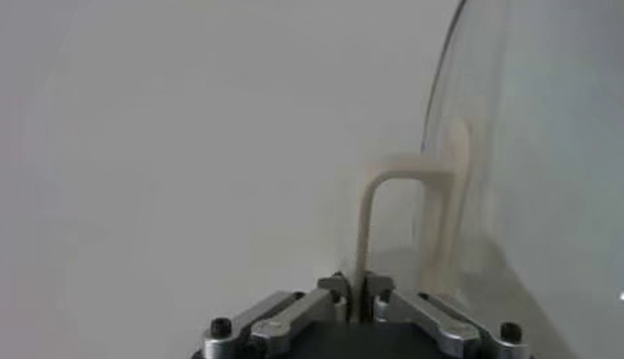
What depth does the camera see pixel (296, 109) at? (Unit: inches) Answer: 21.7 in.
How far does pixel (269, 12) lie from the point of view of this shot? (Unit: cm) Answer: 51.0 cm.
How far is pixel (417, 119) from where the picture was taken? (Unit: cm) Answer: 55.8 cm.
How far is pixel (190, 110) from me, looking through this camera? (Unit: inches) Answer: 21.3 in.
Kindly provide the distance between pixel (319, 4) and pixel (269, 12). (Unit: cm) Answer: 5.8 cm.
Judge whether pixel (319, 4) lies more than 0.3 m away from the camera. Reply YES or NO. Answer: YES.
